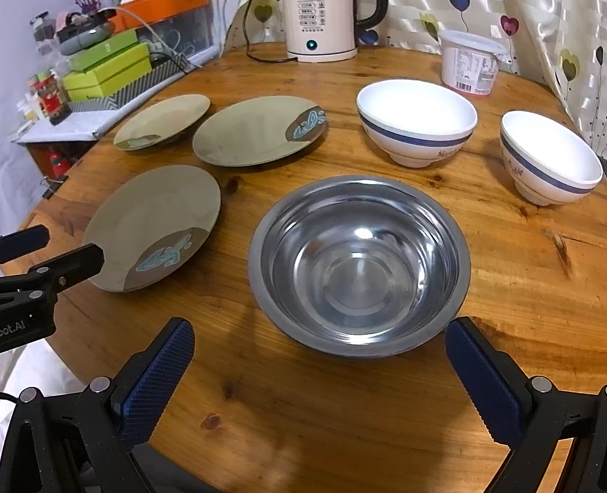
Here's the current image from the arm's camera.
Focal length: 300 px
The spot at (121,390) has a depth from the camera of 6.5 cm.
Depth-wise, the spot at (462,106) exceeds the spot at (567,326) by 8.6 cm.
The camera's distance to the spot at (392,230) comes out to 20.6 cm.
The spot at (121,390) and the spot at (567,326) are 25.7 cm apart.
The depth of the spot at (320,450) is 13.6 cm.
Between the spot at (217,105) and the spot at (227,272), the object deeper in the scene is the spot at (217,105).
